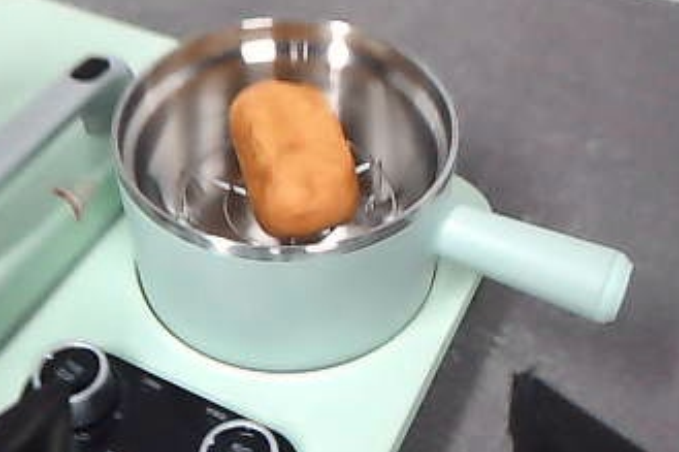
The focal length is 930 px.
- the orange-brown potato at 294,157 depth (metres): 0.41
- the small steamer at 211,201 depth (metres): 0.45
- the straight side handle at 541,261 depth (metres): 0.39
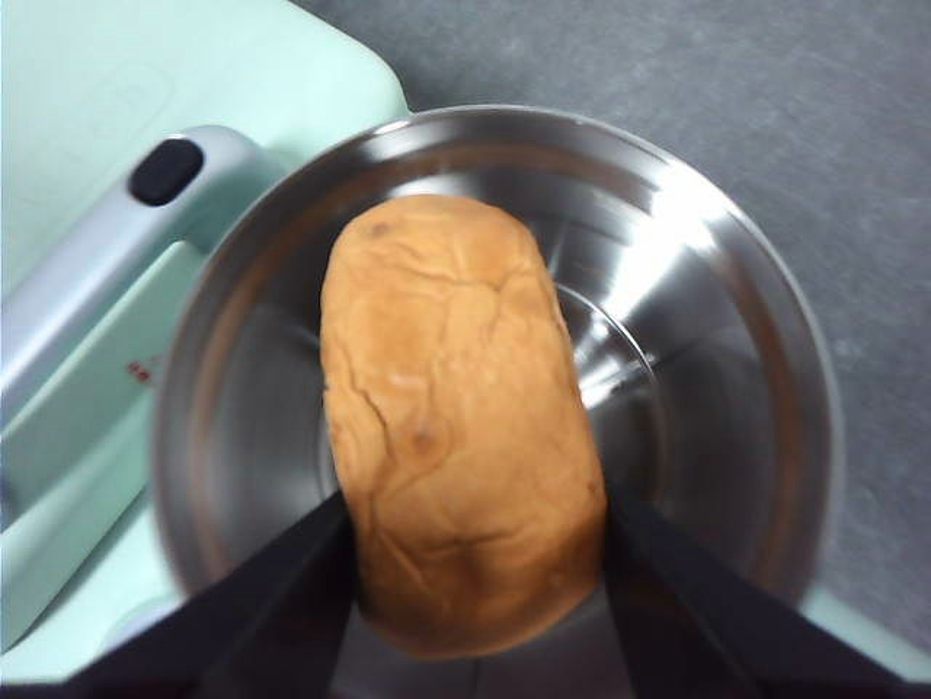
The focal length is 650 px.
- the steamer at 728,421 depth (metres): 0.16
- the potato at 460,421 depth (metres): 0.11
